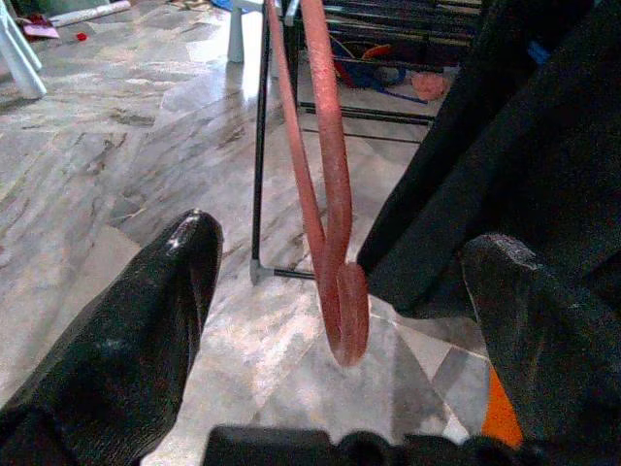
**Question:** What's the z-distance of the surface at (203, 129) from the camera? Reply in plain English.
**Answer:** Along the camera's viewing axis, the surface at (203, 129) is 134.0cm out.

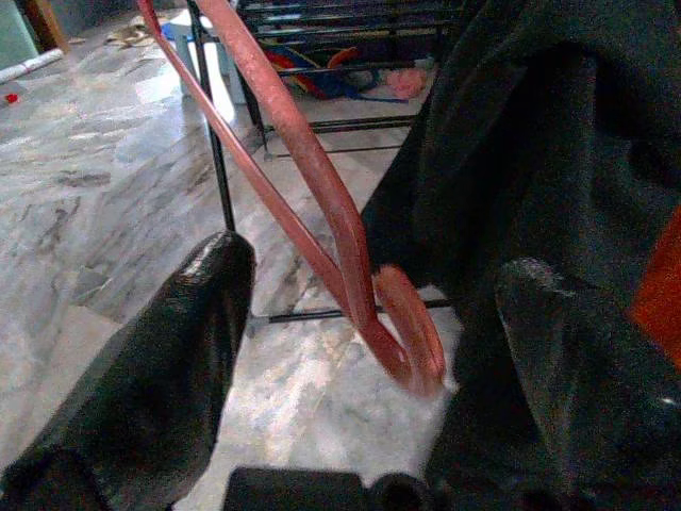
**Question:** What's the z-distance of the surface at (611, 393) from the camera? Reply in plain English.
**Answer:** Along the camera's viewing axis, the surface at (611, 393) is 6.4cm out.

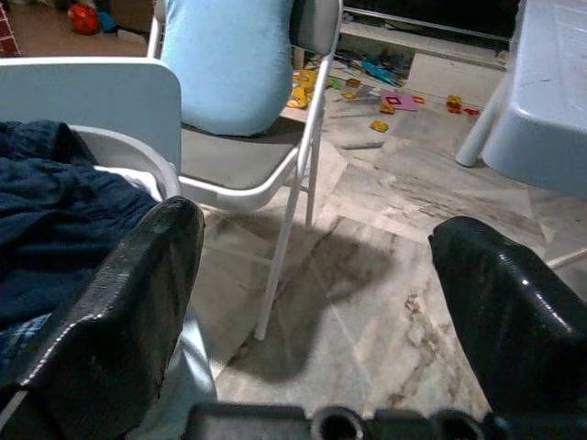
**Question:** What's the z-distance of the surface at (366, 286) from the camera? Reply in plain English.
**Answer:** Along the camera's viewing axis, the surface at (366, 286) is 104.8cm out.

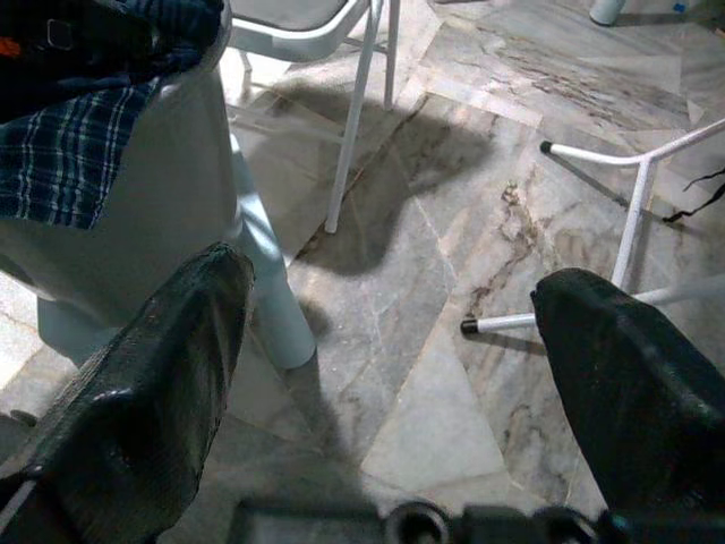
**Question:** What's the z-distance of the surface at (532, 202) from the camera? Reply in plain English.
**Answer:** Along the camera's viewing axis, the surface at (532, 202) is 103.8cm out.

